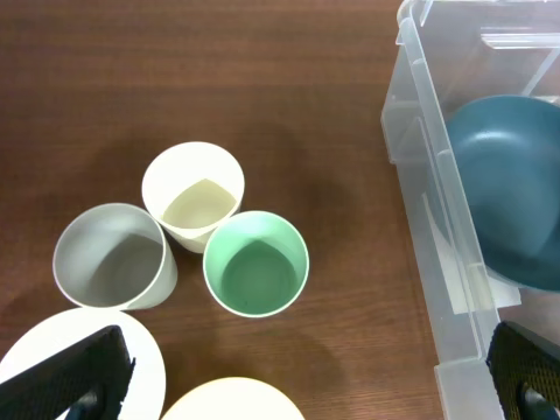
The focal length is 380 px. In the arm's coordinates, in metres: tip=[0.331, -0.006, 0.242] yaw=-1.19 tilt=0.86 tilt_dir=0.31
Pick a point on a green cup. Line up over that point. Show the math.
Green cup: pixel (257, 260)
Going straight down, the gripper lands at: (287, 364)
Error right in the picture ~ -0.031 m
Error up in the picture ~ 0.089 m
Picture right, in the arm's axes = (cos(yaw), sin(yaw)) = (cos(-1.19), sin(-1.19)) = (0.372, -0.928)
Picture up, in the arm's axes = (-sin(yaw), cos(yaw)) = (0.928, 0.372)
Move = error right * picture right + error up * picture up = -0.031 * (0.372, -0.928) + 0.089 * (0.928, 0.372) = (0.071, 0.062) m
Target = tip + move = (0.331, -0.006) + (0.071, 0.062) = (0.402, 0.056) m
Distance to move = sqrt(0.071**2 + 0.062**2) = 0.094 m
Lined up to begin with (within 0.02 m)? 0.094 >= 0.02, so no
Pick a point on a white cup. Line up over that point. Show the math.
White cup: pixel (194, 180)
Going straight down, the gripper lands at: (287, 364)
Error right in the picture ~ -0.091 m
Error up in the picture ~ 0.153 m
Picture right, in the arm's axes = (cos(yaw), sin(yaw)) = (cos(-1.19), sin(-1.19)) = (0.372, -0.928)
Picture up, in the arm's axes = (-sin(yaw), cos(yaw)) = (0.928, 0.372)
Move = error right * picture right + error up * picture up = -0.091 * (0.372, -0.928) + 0.153 * (0.928, 0.372) = (0.108, 0.141) m
Target = tip + move = (0.331, -0.006) + (0.108, 0.141) = (0.439, 0.135) m
Distance to move = sqrt(0.108**2 + 0.141**2) = 0.178 m
Lined up to begin with (within 0.02 m)? 0.178 >= 0.02, so no
